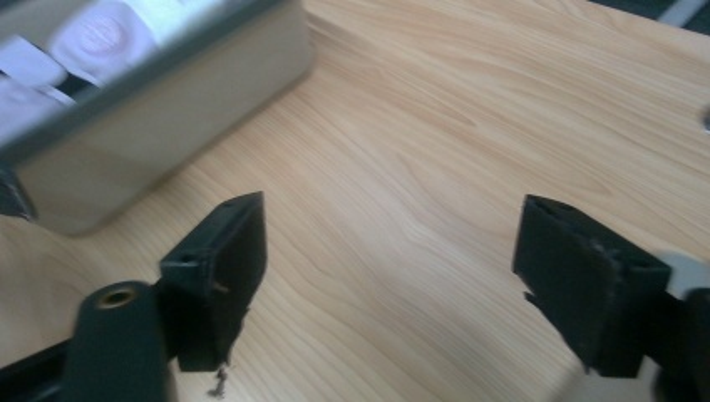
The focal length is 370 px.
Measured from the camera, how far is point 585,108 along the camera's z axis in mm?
266

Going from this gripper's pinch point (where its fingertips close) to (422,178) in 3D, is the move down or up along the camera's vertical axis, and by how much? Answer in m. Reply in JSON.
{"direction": "up", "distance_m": 0.022}

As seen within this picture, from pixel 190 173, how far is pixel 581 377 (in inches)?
11.04

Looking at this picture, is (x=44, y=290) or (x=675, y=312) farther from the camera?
(x=44, y=290)

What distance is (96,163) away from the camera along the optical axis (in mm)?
228

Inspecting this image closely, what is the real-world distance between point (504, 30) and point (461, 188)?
0.176 metres

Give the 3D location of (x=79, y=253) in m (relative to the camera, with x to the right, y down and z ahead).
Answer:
(-0.192, 0.037, 0.252)

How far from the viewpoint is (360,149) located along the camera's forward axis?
27.1 cm

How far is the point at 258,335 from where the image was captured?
208 mm

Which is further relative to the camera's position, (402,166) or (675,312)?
(402,166)

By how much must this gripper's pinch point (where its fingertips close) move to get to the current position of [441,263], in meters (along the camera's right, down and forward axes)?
(0.043, 0.031, 0.105)

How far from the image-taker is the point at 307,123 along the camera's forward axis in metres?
0.292

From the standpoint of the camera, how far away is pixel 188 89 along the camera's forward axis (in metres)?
0.244

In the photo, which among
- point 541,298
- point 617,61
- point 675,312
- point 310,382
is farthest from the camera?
point 617,61

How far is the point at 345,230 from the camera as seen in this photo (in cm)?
23.7

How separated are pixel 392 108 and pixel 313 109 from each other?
65mm

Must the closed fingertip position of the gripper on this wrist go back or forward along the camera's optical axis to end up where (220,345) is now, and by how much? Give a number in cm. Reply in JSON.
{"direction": "back", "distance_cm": 4.1}

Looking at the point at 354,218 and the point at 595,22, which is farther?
the point at 595,22

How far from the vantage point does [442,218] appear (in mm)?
233

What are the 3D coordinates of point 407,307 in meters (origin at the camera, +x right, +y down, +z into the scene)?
(0.030, 0.061, 0.206)

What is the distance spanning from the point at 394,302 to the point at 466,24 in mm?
268

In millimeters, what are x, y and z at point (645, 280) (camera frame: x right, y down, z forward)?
(50, 14, 62)

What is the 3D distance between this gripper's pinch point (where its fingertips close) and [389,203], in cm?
13.2

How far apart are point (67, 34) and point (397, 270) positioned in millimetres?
287

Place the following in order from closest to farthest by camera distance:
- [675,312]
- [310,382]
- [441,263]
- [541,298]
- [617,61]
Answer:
[675,312] < [541,298] < [310,382] < [441,263] < [617,61]

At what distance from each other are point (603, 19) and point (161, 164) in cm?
38.7

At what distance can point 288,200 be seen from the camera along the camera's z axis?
0.255 m
